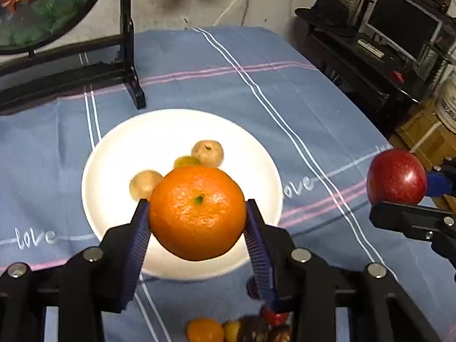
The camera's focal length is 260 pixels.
(1) Which edge of the image, left or right, should be trimmed inward to remove the monitor at (406, 25) while keeping the small orange at (204, 332)?
Solution: right
(2) Would pulling the monitor at (406, 25) to the right bring it closer to the centre of the photo?
Solution: no
(3) Suppose one were moved onto the camera's line of sight to the other, both keeping their distances. Which of the monitor at (406, 25) or the big orange at (197, 206) would do the blocking?
Solution: the big orange
(4) Would it be incorrect to say the monitor at (406, 25) sits farther from the lens than the small orange at (204, 332)?
Solution: no
(5) If I flick the white plate at (149, 141) sideways toward whichever left-or-right border of the image is closest, does it go right or left?
Solution: left
(6) Subtracting the camera distance of the big orange at (197, 206) from that of the small orange at (204, 332), is the result positive or negative?
Solution: positive
